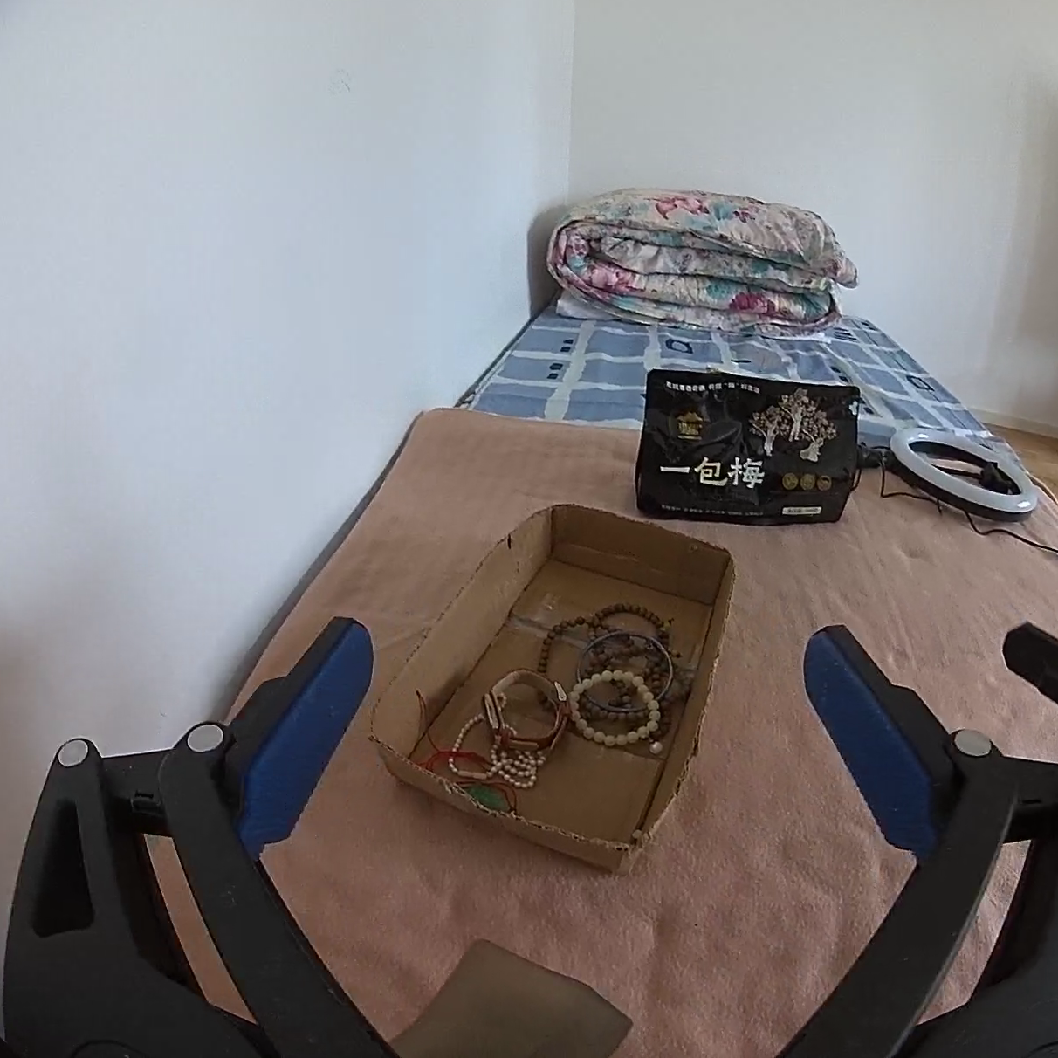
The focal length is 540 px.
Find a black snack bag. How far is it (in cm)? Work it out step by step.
Pixel: (728, 449)
Edges: (741, 522), (754, 378)
Apparent size = √((754 − 741)² + (522 − 378)²) = 145 px
Real size ≈ 15.0 cm
Distance from the camera = focal length × real size / apparent size = 540 × 15.0 / 145 = 55.9 cm
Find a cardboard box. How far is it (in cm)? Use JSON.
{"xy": [597, 804], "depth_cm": 28.7}
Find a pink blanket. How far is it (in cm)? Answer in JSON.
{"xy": [766, 879], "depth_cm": 24.2}
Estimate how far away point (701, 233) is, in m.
1.102
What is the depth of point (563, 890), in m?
0.241
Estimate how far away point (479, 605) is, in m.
0.384
